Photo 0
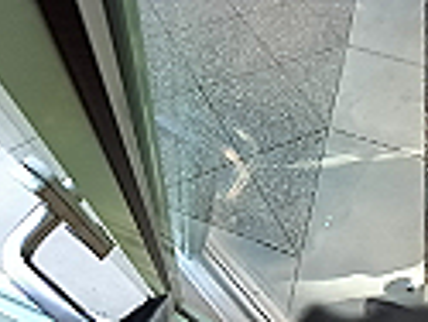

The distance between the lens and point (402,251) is 1121 mm.
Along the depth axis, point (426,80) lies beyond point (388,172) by 246 mm.
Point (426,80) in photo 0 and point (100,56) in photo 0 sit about 1795 mm from each other.
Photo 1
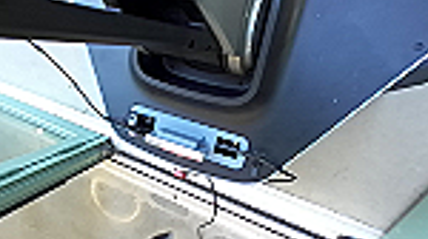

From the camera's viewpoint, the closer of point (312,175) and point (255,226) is point (312,175).
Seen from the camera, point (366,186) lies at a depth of 646 mm.
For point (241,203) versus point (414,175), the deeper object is point (241,203).
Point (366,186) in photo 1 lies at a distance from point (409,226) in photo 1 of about 140 mm.
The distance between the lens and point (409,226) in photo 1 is 628 mm.
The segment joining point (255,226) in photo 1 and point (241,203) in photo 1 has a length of 83 mm.
